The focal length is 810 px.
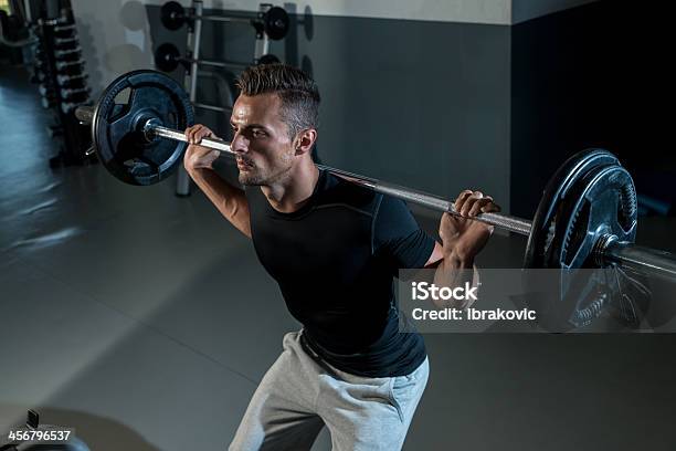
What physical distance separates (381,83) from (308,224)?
2.31m

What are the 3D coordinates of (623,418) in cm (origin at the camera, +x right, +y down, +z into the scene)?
(82, 55, 232)

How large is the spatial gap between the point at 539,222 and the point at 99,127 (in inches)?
47.8

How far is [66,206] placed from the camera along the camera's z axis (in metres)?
4.22

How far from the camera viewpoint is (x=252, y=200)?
1678 millimetres

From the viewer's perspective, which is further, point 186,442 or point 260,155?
point 186,442

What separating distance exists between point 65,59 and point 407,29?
2.21 meters

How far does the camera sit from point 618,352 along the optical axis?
8.75 ft

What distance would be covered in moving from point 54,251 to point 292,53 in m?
1.50

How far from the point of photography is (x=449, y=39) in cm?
342

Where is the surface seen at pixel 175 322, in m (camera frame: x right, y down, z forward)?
(-0.60, 0.36, 3.00)

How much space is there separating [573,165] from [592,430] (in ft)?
4.45

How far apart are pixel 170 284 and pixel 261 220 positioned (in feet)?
5.81

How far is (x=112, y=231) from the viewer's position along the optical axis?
3.86 m

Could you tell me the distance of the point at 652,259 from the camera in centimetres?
114

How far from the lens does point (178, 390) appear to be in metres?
2.58

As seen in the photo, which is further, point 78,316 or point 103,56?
point 103,56

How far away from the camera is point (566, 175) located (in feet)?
3.73

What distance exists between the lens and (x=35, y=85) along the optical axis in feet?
23.9

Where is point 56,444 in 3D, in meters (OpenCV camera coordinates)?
(-0.67, 0.52, 1.92)

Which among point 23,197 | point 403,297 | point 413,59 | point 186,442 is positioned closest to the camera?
point 186,442

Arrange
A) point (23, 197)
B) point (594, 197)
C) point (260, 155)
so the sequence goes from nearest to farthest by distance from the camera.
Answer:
point (594, 197), point (260, 155), point (23, 197)

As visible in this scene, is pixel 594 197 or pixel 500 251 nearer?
pixel 594 197
